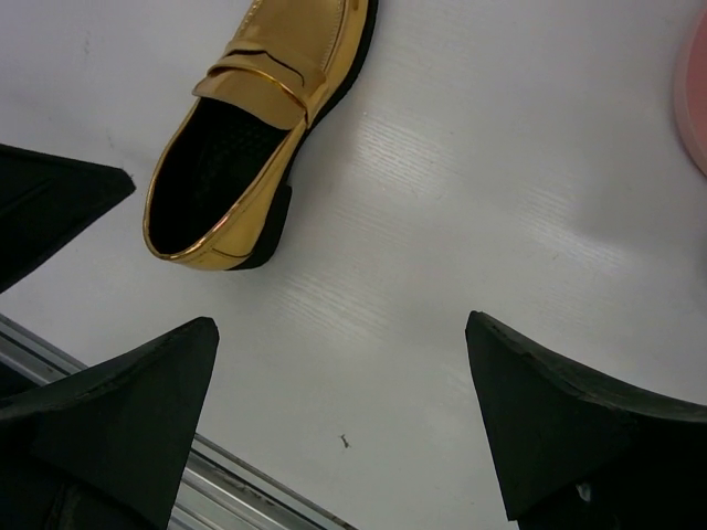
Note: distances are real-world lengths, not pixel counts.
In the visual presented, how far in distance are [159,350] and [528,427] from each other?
9.0 centimetres

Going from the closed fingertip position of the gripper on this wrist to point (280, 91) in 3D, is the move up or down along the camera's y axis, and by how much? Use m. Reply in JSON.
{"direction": "up", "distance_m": 0.133}

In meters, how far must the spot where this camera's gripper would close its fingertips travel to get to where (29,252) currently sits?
0.140

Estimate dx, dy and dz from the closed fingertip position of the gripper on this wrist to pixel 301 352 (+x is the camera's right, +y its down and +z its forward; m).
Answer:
(-0.041, 0.053, 0.223)

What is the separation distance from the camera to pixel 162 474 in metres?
0.107

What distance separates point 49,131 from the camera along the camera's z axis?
401 mm

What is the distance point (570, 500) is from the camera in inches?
3.10

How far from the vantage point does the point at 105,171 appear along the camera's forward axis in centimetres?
20.9

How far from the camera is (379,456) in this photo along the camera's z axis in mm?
369

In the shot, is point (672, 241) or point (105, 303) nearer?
point (672, 241)

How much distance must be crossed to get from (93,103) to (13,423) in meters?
0.409

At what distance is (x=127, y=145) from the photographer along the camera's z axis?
384 mm

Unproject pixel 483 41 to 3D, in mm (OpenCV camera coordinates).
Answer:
(90, -160, 305)

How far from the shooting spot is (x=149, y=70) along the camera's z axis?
369 millimetres

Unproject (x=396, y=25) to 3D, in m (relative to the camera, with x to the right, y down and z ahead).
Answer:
(0.030, -0.178, 0.318)

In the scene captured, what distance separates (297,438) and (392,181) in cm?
23.7

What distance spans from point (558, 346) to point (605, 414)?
28.1cm

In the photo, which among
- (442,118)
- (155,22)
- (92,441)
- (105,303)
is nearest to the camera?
(92,441)

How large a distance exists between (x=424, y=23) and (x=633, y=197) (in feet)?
0.626

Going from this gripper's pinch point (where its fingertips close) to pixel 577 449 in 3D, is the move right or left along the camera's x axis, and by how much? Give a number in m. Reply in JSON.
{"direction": "right", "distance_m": 0.044}

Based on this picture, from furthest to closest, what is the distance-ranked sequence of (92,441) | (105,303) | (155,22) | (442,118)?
(105,303) → (155,22) → (442,118) → (92,441)

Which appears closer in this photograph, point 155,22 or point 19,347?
point 155,22

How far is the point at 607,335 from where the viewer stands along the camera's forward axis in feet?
1.028

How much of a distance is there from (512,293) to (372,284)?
106mm

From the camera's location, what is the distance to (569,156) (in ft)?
0.994

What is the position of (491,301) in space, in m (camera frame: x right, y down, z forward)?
(0.102, 0.026, 0.330)

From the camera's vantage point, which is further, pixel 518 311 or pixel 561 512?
pixel 518 311
